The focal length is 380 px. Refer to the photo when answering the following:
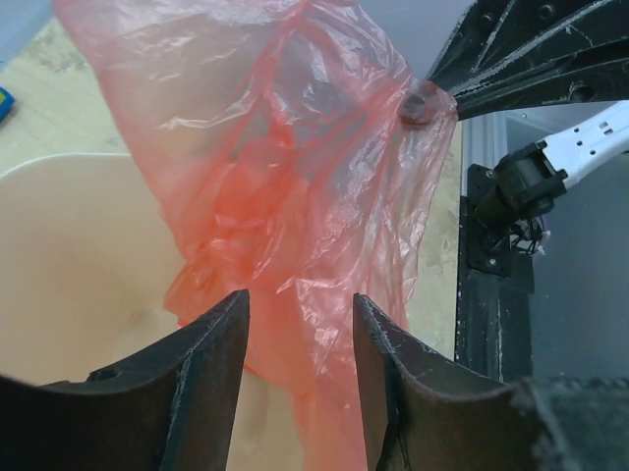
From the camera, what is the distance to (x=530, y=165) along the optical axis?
490mm

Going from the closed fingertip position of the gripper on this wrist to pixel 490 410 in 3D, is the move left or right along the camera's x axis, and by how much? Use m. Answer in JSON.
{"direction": "right", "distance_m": 0.026}

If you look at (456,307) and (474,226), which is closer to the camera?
(456,307)

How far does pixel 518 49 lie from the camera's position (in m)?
0.168

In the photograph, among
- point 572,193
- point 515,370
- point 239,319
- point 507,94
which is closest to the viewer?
point 239,319

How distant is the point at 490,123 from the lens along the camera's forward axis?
2.401 feet

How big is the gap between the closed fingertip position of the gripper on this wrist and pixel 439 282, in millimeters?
443

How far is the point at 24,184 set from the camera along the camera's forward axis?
208 millimetres

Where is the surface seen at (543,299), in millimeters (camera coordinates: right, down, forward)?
(334, 92, 572)

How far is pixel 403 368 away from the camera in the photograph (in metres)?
0.079

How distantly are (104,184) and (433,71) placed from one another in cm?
20.2

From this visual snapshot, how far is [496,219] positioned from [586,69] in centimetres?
43.5

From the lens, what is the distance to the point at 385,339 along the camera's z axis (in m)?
0.098

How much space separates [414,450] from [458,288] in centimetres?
52.6

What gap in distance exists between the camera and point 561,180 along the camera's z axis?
0.471m

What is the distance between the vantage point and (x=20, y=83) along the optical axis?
0.527 meters

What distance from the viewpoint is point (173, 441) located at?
6.9cm

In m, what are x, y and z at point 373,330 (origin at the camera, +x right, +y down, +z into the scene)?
(0.014, 0.025, 0.104)

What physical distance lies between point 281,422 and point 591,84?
0.405 m

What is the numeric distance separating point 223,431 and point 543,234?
657 mm

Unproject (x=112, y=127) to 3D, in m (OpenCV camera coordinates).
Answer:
(-0.292, -0.156, 0.531)

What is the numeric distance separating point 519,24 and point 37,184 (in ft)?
0.887

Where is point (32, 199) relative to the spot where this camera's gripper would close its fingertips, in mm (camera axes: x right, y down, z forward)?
(-155, -47, 67)

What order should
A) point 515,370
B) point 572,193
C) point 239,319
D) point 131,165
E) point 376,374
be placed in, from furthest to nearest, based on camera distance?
point 572,193, point 515,370, point 131,165, point 239,319, point 376,374

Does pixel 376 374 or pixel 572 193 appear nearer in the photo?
pixel 376 374

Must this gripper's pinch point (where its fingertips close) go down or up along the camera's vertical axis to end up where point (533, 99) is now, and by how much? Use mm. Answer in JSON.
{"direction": "up", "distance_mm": 90}

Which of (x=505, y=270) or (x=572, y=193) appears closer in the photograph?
(x=505, y=270)
